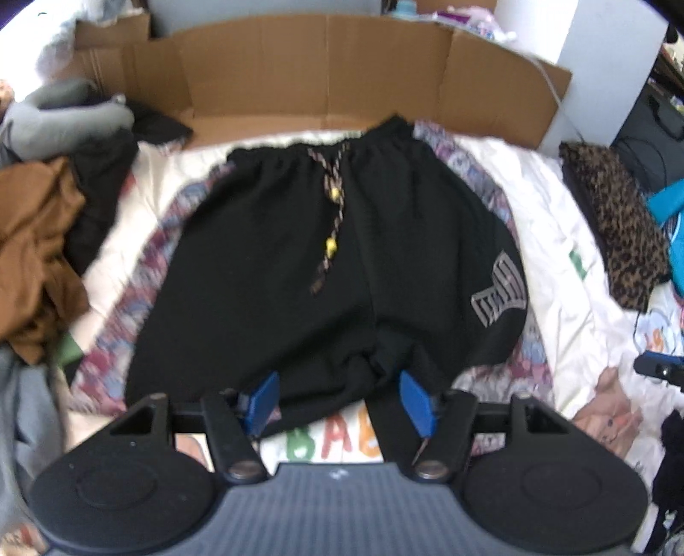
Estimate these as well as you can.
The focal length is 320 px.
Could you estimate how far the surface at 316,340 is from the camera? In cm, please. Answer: 28.8 centimetres
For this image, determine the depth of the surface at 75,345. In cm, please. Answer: 29.0 centimetres
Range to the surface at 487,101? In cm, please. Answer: 44.3 centimetres
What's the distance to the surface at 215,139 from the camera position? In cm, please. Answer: 51.4 centimetres
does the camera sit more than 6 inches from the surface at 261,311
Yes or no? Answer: Yes
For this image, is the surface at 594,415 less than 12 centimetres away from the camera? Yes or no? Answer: No
